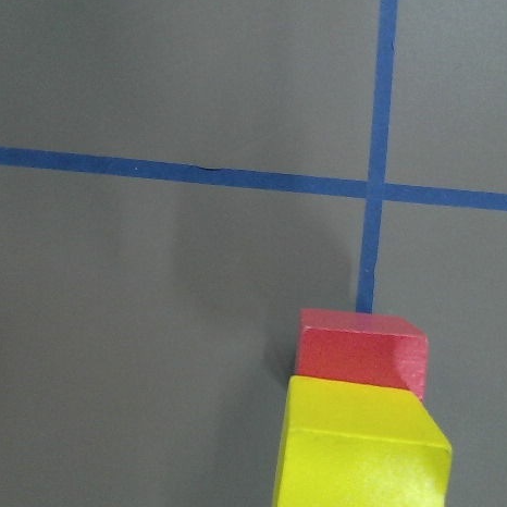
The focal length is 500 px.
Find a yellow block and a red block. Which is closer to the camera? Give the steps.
Yellow block: at (361, 446), depth ≈ 17.0 cm
Red block: at (361, 348), depth ≈ 21.4 cm
Depths: 17.0 < 21.4
Answer: yellow block
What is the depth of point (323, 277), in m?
0.29
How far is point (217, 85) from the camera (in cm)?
28.5
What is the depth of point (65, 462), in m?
0.29
